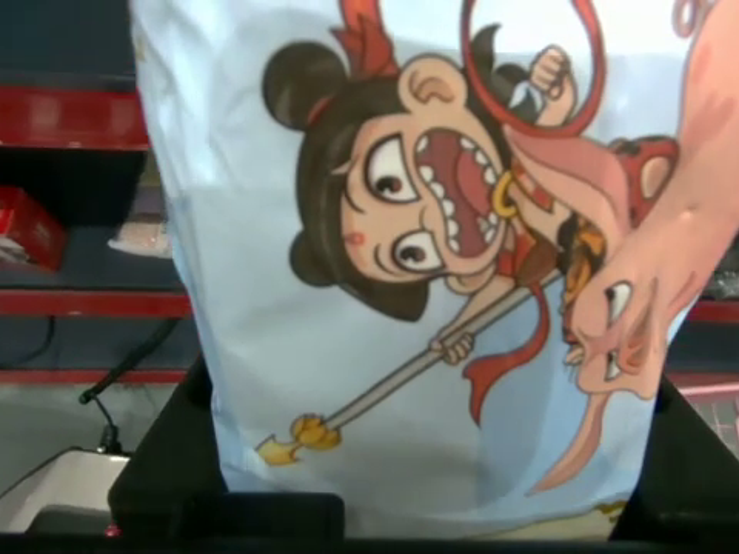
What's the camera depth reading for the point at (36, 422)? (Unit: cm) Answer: I'd say 101.6 centimeters.
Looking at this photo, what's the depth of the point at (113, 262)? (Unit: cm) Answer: Depth: 70.1 centimeters.
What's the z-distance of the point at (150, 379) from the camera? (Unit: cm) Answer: Close to 104.5 centimeters.
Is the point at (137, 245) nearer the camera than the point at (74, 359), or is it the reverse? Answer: The point at (137, 245).
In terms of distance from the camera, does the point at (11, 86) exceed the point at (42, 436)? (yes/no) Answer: No.
